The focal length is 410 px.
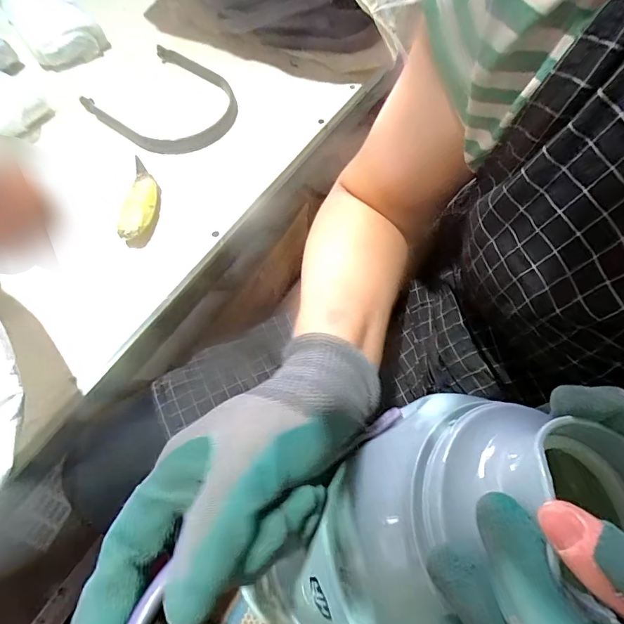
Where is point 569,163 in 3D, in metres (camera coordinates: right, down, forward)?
(0.125, -0.072, 0.198)

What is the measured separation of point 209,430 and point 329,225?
0.221 metres

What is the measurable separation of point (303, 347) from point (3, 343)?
0.271m

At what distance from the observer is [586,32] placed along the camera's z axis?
0.562 ft

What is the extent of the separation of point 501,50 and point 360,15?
0.580 metres

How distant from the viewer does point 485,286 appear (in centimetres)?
27.7

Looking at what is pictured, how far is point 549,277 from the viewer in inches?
8.92

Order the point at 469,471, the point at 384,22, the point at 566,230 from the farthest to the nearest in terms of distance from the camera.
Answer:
the point at 384,22, the point at 566,230, the point at 469,471

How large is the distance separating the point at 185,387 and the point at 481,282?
0.279 metres

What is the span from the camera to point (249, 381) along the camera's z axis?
0.401 metres

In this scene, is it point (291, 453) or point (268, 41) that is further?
point (268, 41)

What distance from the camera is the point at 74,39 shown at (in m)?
0.625

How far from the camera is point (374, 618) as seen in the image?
0.598 feet

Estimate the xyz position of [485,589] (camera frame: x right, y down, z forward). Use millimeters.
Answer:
(59, 94, 138)

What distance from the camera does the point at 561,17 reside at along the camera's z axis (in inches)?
6.87

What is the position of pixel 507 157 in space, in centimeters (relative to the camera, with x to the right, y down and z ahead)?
(11.1, -8.8, 23.2)

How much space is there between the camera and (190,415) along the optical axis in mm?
375

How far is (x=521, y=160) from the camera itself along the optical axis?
222 millimetres

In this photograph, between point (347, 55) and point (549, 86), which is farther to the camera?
point (347, 55)

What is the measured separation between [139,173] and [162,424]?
0.340m

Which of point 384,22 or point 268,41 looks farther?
point 268,41

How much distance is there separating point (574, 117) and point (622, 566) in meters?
0.180

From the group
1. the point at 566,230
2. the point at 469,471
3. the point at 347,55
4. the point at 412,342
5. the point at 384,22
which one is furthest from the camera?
the point at 347,55
